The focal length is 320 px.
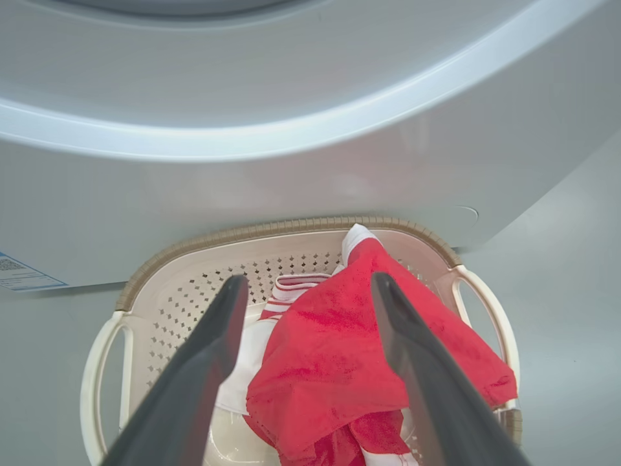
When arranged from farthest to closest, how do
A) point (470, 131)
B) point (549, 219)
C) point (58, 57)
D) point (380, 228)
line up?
point (549, 219) → point (380, 228) → point (470, 131) → point (58, 57)

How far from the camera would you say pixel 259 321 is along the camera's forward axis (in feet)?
0.986

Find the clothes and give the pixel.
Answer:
[324,349]

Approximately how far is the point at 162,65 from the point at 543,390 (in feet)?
1.659

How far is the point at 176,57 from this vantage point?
13.8cm

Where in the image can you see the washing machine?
(215, 195)

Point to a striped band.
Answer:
(292, 287)

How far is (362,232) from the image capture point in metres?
0.244

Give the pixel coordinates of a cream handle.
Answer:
(91, 382)

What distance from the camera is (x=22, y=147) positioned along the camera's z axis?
0.163 m

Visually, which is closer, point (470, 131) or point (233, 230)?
point (470, 131)

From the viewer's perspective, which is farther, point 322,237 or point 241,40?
point 322,237

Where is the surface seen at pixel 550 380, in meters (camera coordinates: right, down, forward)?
(0.306, 0.187, 0.384)

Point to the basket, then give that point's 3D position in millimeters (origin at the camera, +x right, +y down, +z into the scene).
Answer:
(286, 228), at (-20, -4, 255)

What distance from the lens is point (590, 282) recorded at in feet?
1.526

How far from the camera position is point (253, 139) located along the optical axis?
0.176 m

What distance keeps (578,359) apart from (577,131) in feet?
1.235

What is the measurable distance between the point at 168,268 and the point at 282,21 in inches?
8.05

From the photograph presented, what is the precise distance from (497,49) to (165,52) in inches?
5.64

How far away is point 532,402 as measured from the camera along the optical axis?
14.40 inches

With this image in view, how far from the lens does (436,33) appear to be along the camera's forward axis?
0.137 meters

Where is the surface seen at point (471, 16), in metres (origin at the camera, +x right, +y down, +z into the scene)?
(0.067, -0.090, 0.131)
